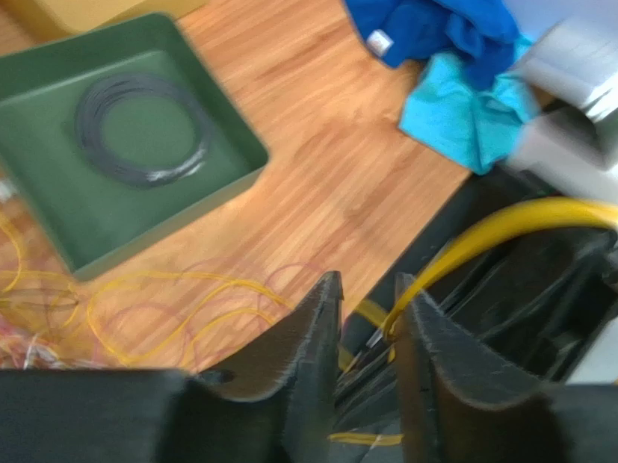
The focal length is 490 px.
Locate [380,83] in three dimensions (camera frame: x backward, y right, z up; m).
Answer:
(-0.624, 0.095, 0.194)

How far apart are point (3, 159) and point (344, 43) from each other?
397 mm

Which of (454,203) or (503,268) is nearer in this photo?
(503,268)

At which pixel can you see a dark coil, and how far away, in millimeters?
(141, 130), 497 millimeters

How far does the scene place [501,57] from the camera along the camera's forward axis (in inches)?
23.08

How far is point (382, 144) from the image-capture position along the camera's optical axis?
594 mm

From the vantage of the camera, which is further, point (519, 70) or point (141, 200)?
point (141, 200)

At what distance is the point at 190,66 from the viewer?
0.50 meters

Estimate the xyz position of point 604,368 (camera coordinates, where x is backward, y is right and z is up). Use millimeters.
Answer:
(-599, 391, -183)

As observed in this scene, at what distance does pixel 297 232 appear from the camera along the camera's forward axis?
20.47 inches

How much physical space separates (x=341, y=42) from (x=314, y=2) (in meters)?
0.06

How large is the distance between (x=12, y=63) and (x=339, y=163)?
31.6cm

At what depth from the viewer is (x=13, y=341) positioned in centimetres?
37.1

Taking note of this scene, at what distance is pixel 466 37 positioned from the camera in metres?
0.58

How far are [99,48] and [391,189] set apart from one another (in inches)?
13.12

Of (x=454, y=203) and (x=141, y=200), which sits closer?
(x=141, y=200)

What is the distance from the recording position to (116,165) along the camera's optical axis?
1.558ft

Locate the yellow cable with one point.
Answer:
[558, 215]

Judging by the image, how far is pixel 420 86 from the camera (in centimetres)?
61.6
